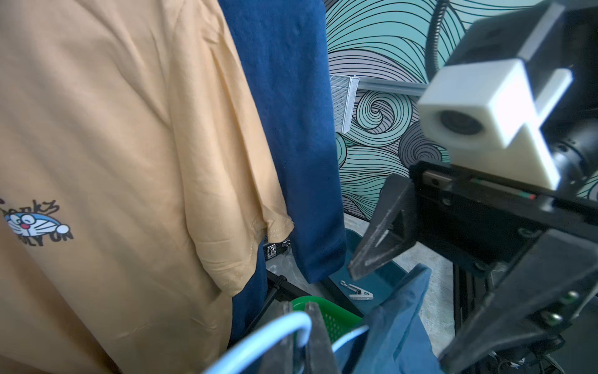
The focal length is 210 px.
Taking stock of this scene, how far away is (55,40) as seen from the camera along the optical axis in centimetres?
11.6

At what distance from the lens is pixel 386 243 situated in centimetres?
17.0

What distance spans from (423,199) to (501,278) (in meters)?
0.07

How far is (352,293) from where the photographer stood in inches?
20.18

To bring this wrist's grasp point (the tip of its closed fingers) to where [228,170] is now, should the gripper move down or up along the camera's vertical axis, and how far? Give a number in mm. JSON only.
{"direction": "up", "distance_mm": 67}

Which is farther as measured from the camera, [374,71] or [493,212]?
[374,71]

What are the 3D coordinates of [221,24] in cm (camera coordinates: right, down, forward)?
(-4.8, -10.3, 13.8)

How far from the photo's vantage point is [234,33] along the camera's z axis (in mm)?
165

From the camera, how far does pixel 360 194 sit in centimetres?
83.0

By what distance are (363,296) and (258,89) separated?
0.49 m

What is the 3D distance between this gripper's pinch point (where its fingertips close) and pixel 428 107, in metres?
0.11

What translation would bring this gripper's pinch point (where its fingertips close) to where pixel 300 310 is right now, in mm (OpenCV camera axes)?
(9, 150, 281)

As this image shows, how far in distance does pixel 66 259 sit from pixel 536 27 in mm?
309

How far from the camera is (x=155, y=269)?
0.665 feet

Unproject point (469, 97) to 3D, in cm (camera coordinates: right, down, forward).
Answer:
(7.3, -3.7, 8.8)

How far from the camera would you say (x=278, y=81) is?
18.6 centimetres

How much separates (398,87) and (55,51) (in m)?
0.70

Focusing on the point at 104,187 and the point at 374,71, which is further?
the point at 374,71

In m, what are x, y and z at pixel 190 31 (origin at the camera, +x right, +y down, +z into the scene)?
(-0.064, -0.092, 0.128)

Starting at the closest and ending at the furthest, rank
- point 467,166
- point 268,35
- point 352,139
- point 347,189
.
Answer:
point 467,166 < point 268,35 < point 352,139 < point 347,189

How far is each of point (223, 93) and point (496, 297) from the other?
200 mm

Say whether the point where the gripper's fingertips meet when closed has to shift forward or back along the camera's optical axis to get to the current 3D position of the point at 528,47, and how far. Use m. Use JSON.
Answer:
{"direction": "back", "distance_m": 0.021}

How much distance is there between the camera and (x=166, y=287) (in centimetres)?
21.8

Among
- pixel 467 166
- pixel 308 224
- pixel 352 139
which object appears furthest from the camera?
pixel 352 139

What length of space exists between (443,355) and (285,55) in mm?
214

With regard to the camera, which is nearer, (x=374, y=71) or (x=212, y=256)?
(x=212, y=256)

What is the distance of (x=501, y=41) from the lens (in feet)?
0.27
